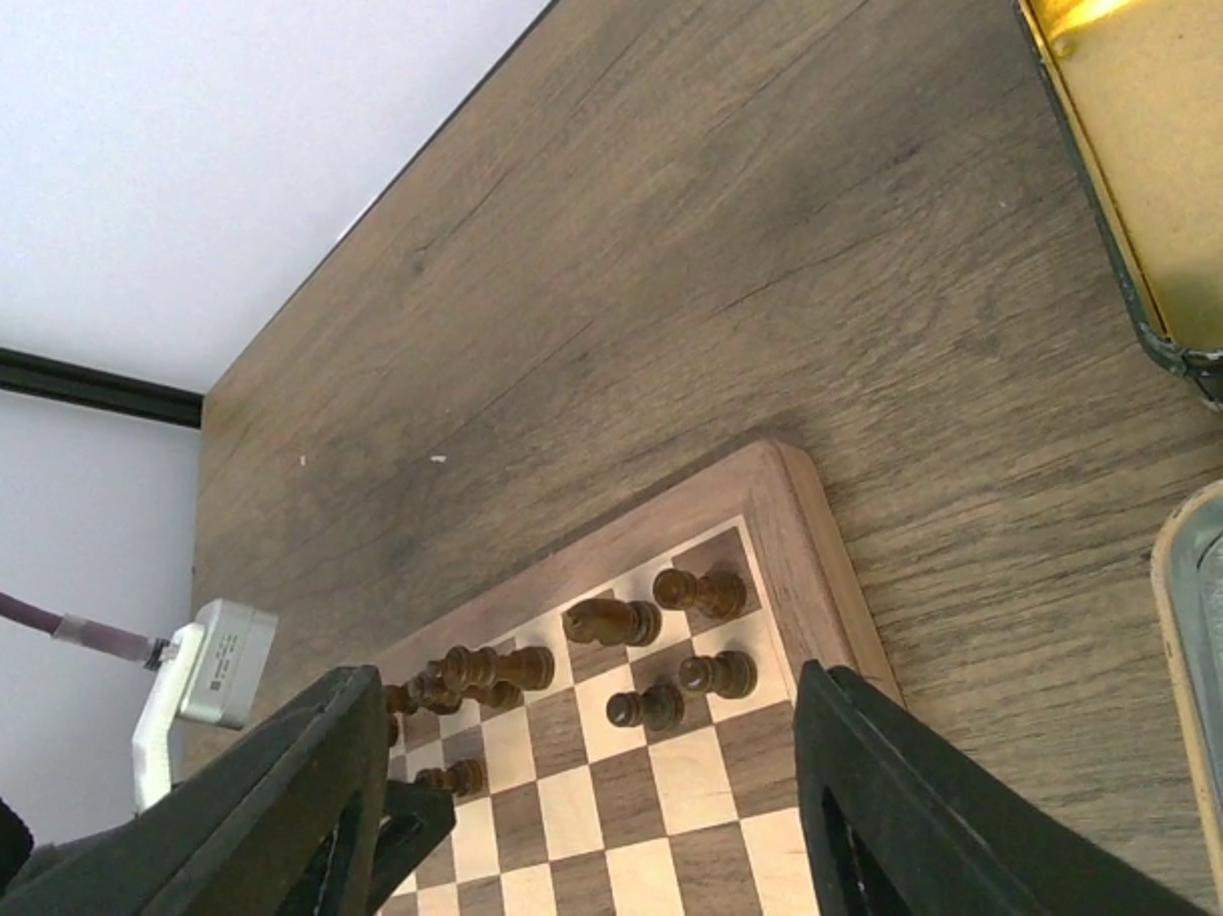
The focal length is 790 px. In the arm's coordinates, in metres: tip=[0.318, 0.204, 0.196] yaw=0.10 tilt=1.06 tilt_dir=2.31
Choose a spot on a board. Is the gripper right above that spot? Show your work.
Board: at (601, 816)
Spot straight below the gripper: (1068, 713)
Gap right in the picture ≈ -0.152 m
Gap up in the picture ≈ -0.037 m
Picture right, in the arm's axes = (cos(yaw), sin(yaw)) = (cos(0.10), sin(0.10)) = (0.995, 0.100)
Picture up, in the arm's axes = (-sin(yaw), cos(yaw)) = (-0.100, 0.995)
Move = gap right × picture right + gap up × picture up = -0.152 × (0.995, 0.100) + (-0.037) × (-0.100, 0.995) = (-0.148, -0.052) m
Target = tip + move = (0.318, 0.204) + (-0.148, -0.052) = (0.170, 0.152) m
Length of the move = √((-0.148)² + (-0.052)²) = 0.157 m
Lined up (within 0.02 m)? 0.157 ≥ 0.02, so no
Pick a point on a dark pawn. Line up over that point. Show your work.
Dark pawn: at (657, 710)
Spot straight below the gripper: (1068, 713)
Gap right in the picture ≈ -0.114 m
Gap up in the picture ≈ 0.000 m
Picture right, in the arm's axes = (cos(yaw), sin(yaw)) = (cos(0.10), sin(0.10)) = (0.995, 0.100)
Picture up, in the arm's axes = (-sin(yaw), cos(yaw)) = (-0.100, 0.995)
Move = gap right × picture right + gap up × picture up = -0.114 × (0.995, 0.100) + 0.000 × (-0.100, 0.995) = (-0.113, -0.011) m
Target = tip + move = (0.318, 0.204) + (-0.113, -0.011) = (0.205, 0.193) m
Length of the move = √((-0.113)² + (-0.011)²) = 0.114 m
Lined up to begin with (within 0.02 m)? 0.114 ≥ 0.02, so no
